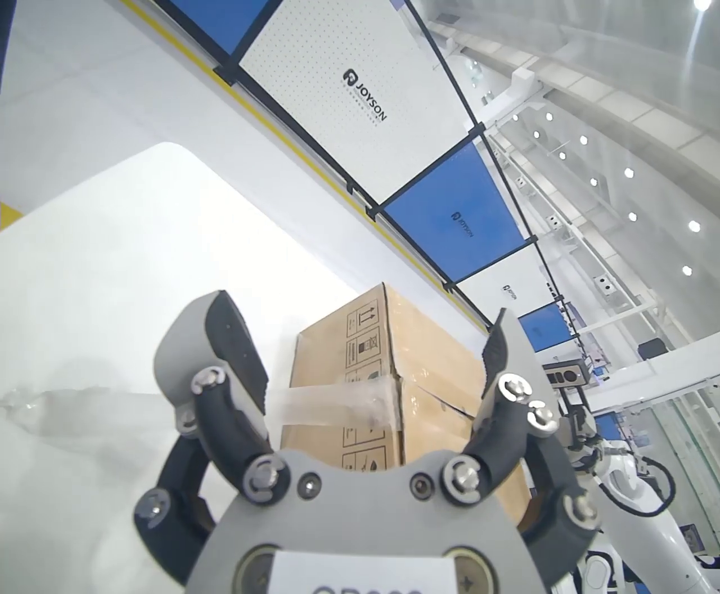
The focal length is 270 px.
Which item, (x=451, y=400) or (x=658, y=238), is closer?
(x=451, y=400)

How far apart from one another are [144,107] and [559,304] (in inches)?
176.20

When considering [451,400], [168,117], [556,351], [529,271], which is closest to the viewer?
[451,400]

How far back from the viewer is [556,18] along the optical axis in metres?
6.092

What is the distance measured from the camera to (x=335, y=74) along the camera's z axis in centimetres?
174.1

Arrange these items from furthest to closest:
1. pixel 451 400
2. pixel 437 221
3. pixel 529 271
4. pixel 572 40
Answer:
pixel 572 40
pixel 529 271
pixel 437 221
pixel 451 400

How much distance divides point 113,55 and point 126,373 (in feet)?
5.566

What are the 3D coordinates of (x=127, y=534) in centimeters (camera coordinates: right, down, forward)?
(-17.8, 17.6, 17.9)

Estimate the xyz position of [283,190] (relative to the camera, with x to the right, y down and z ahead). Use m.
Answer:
(-0.521, -0.666, 1.656)

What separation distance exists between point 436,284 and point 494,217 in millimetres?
944

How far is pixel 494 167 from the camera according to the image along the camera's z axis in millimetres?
2273

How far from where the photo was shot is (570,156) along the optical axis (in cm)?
738.8

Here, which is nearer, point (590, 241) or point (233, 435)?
point (233, 435)

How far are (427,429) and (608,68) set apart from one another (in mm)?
9739

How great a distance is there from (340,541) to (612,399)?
724.6cm

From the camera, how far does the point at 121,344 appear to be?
0.755ft

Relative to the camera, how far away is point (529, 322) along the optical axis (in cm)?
387.0

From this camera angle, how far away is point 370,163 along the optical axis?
2.203m

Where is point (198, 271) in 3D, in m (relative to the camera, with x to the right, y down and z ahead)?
(-0.205, -0.031, 0.320)

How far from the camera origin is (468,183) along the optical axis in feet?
7.707

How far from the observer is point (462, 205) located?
2.511 metres

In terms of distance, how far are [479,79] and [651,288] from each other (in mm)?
7400
